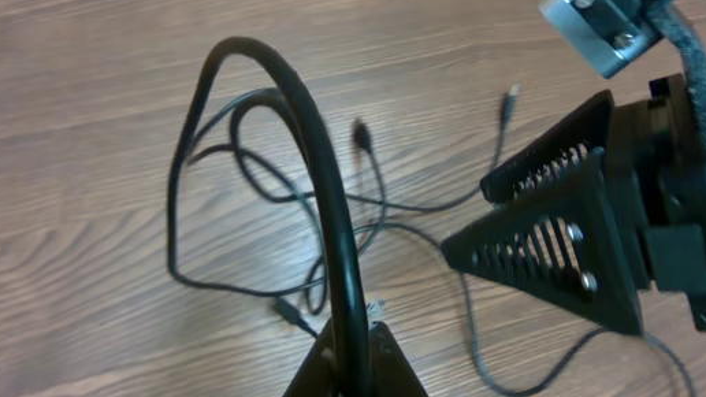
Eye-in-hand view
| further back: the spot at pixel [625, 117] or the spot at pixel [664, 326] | The spot at pixel [664, 326] |
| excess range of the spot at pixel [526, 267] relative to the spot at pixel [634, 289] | 3.0 centimeters |
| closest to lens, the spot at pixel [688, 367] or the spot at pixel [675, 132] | The spot at pixel [675, 132] |
